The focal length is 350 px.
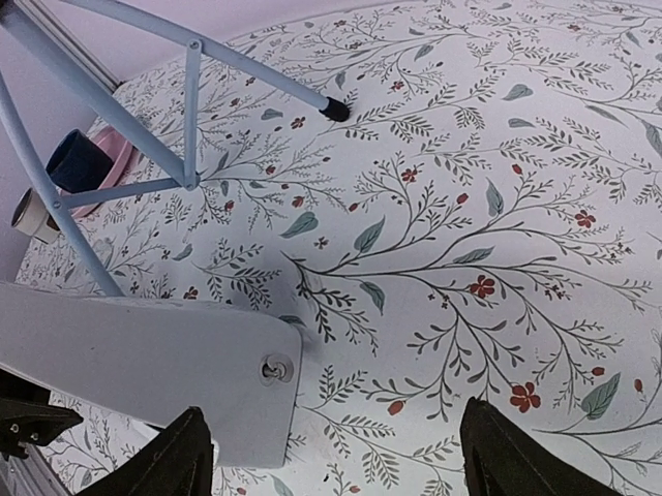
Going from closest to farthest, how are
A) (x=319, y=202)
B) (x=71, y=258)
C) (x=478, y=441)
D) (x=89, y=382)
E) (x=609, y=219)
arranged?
(x=478, y=441)
(x=89, y=382)
(x=609, y=219)
(x=319, y=202)
(x=71, y=258)

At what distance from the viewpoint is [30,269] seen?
498mm

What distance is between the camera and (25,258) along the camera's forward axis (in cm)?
53.2

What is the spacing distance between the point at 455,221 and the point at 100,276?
0.889 ft

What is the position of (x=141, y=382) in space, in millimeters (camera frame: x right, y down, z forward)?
(-83, 59, 129)

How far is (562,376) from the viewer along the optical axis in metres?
0.169

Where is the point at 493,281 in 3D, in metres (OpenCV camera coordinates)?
(0.104, 0.023, 0.211)

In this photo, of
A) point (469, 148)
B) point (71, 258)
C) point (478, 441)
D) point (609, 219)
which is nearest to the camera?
point (478, 441)

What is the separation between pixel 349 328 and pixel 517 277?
0.117 metres

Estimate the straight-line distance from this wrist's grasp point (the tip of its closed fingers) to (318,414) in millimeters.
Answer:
137

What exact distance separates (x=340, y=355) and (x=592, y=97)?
302mm

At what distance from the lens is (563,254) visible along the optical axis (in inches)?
7.81

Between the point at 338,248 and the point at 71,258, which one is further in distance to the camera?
the point at 71,258

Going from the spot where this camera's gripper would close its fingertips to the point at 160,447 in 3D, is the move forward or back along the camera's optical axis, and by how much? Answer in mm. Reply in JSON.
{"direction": "back", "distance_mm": 25}

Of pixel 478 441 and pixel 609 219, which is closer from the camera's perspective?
pixel 478 441

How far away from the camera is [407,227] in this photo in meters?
0.251

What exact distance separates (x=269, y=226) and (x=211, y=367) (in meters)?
0.156

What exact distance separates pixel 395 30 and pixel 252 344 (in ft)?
1.240

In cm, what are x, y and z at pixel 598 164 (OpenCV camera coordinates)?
(20.1, -6.1, 21.0)

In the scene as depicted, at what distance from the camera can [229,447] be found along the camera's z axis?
0.548 feet

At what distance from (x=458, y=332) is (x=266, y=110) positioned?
0.313m

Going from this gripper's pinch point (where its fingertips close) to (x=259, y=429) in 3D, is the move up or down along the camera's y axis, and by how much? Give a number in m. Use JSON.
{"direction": "down", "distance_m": 0.058}

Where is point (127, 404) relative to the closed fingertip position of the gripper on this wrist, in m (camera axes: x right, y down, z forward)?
(-0.088, 0.015, 0.028)

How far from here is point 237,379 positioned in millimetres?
180

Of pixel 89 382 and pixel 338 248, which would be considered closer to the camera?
pixel 89 382

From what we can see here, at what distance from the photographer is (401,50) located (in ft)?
1.122

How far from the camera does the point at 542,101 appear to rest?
0.250m
